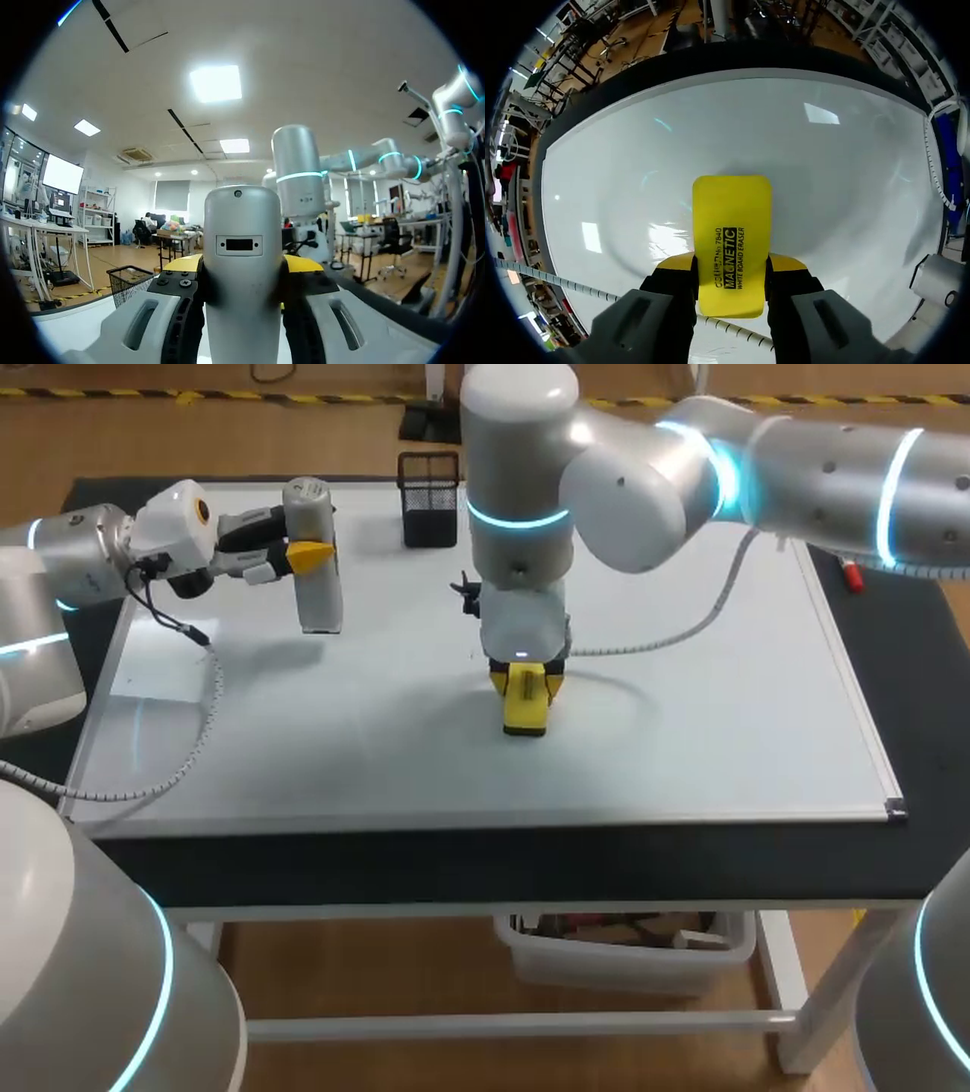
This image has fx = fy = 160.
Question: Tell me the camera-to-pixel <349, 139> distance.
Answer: 2.92 m.

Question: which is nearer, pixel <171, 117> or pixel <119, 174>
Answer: Pixel <171, 117>.

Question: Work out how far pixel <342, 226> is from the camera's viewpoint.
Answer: 2.26 m.

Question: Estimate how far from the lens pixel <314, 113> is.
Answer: 2.31 m.

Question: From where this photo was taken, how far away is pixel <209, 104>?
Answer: 2.17 m.

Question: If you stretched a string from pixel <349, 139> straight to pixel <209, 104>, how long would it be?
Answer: 2.98 m.

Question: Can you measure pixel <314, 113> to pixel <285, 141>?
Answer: 2.55 m.

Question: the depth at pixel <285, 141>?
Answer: 0.31 m.

